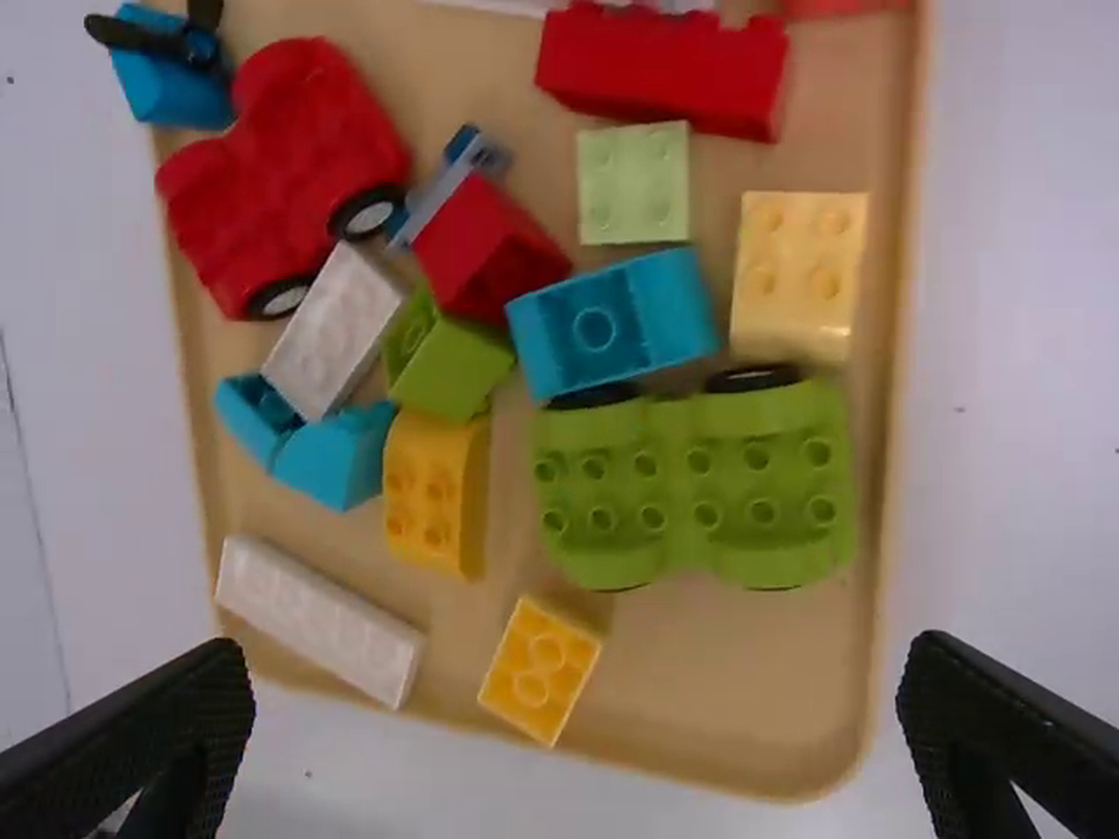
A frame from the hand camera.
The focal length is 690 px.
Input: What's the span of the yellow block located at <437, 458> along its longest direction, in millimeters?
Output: It's about 51 millimeters long.
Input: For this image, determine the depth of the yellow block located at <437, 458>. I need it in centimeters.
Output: Depth: 23.3 centimeters.
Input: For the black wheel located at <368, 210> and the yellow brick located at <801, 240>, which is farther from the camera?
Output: The more distant is the black wheel.
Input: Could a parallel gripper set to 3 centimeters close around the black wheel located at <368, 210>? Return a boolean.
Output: true
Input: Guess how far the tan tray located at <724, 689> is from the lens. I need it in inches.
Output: Somewhere near 9.3 inches.
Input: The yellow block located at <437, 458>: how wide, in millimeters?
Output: Roughly 35 millimeters.
